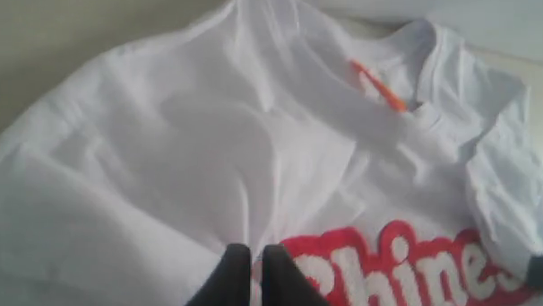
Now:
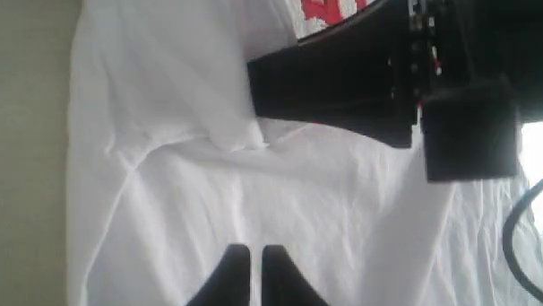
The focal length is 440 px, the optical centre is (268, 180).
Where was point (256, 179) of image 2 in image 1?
out of view
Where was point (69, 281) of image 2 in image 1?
out of view
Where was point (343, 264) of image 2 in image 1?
out of view
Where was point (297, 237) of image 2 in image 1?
out of view
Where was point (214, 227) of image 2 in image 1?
out of view
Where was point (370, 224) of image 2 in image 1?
out of view
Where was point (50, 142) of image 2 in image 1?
out of view
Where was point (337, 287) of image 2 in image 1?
out of view
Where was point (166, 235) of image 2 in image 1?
out of view
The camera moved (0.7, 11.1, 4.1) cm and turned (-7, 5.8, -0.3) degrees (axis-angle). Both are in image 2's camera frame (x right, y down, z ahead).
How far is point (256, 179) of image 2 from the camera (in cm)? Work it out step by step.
Match in image 1: out of view, so can't triangulate
Depth by eye: about 19.9 cm
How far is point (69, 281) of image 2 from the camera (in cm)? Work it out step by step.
Match in image 1: out of view, so can't triangulate
Depth by eye: about 14.2 cm
